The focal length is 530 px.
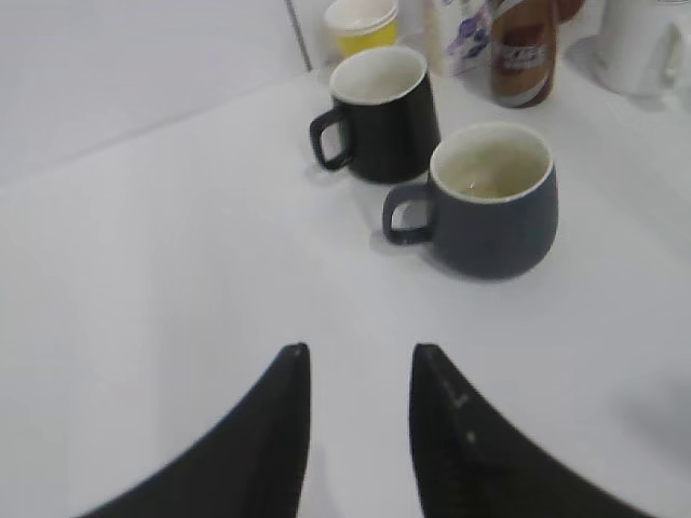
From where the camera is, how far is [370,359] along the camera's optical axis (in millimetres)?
356

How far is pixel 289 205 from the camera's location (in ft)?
1.55

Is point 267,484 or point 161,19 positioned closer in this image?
point 267,484

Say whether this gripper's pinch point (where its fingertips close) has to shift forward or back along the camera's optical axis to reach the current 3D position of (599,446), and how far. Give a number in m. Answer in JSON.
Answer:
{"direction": "forward", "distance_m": 0.175}

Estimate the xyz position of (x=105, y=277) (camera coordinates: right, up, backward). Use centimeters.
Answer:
(-20.6, -3.2, -45.8)

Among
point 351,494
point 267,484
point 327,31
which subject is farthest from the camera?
point 327,31

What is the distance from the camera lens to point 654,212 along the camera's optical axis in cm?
39.5

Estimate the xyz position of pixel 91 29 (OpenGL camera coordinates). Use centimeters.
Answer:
(-24.5, 20.3, -51.5)

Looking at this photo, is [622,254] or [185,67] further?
[185,67]

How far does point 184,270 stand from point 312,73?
294 millimetres

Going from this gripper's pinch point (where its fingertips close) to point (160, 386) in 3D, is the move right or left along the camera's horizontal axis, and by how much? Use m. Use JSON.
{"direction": "left", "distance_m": 0.133}

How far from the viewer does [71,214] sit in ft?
1.73

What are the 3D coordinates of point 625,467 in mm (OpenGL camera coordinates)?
(149, -121, -285)

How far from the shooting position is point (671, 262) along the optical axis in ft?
1.19

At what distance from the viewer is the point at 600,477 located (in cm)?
28.5

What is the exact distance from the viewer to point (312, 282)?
16.15 inches

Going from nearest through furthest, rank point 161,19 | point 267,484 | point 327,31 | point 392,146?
point 267,484
point 392,146
point 161,19
point 327,31

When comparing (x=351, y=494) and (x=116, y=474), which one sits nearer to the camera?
(x=351, y=494)

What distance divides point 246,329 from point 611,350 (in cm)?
24.5

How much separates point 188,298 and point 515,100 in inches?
13.56

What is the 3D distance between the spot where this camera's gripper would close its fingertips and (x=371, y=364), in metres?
0.24

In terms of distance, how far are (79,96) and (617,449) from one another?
55.9 cm

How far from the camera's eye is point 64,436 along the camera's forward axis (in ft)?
1.19

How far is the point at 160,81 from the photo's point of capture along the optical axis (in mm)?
572

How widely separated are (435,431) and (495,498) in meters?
0.03

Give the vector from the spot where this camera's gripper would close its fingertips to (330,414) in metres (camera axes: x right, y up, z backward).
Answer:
(-0.012, -0.075, -0.216)

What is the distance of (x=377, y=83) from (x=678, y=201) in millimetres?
258
